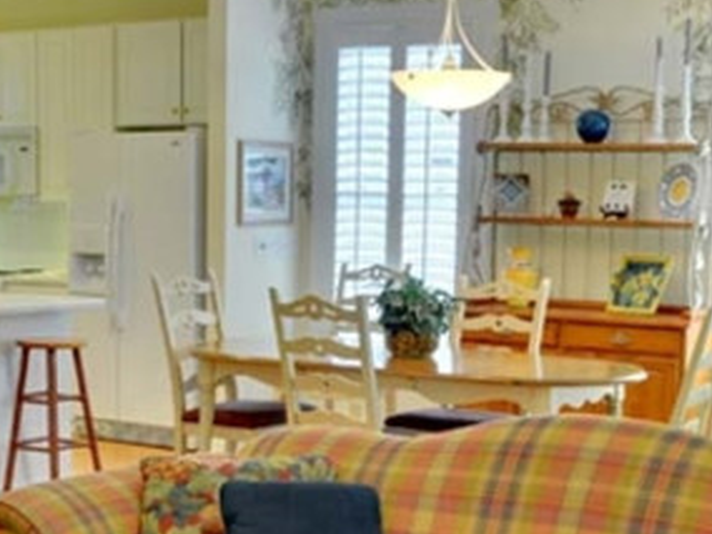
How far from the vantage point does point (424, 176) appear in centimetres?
813

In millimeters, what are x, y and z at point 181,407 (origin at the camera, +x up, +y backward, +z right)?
(-569, -6233, -708)

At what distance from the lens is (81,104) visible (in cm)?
878

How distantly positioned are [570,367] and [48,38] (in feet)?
14.6

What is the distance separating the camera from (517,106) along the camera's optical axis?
796 cm

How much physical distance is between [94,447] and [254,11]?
2500 millimetres

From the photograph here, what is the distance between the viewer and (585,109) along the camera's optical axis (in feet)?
25.7

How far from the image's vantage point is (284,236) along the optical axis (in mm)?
8482

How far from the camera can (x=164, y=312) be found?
20.6 ft

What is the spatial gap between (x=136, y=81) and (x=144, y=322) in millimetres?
1334

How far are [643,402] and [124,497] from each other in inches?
167

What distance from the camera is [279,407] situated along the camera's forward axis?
6.24 m

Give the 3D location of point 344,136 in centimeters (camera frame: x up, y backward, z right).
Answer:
(69, -836, -7)

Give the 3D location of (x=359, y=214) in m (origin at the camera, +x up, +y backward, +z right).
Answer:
(0.28, -8.34, 0.01)

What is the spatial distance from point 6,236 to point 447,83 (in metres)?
3.97

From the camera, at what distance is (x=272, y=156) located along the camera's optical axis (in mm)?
8296

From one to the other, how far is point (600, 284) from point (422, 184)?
105cm

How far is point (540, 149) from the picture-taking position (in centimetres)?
783

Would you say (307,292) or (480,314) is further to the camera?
(307,292)
